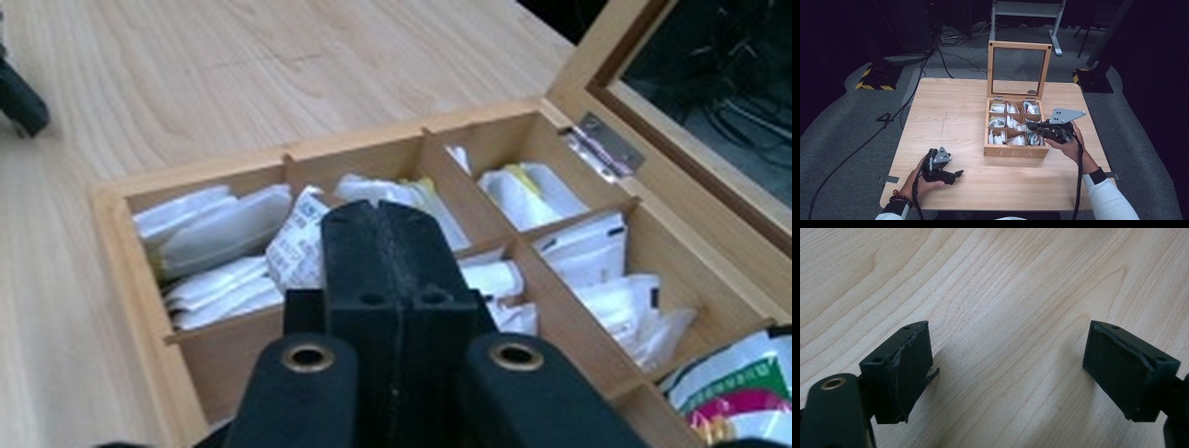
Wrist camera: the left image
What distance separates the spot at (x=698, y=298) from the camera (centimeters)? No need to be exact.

Estimated at 28 centimeters.

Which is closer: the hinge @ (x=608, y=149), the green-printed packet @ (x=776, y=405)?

The green-printed packet is closer to the camera.

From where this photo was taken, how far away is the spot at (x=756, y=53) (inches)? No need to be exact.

Maybe 11 inches.

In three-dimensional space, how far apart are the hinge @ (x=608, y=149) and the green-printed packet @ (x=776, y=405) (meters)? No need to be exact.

Roughly 0.13 meters.

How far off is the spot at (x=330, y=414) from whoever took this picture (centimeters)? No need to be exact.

The camera is 6 centimeters from the spot at (x=330, y=414).

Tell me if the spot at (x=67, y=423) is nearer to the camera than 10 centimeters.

No

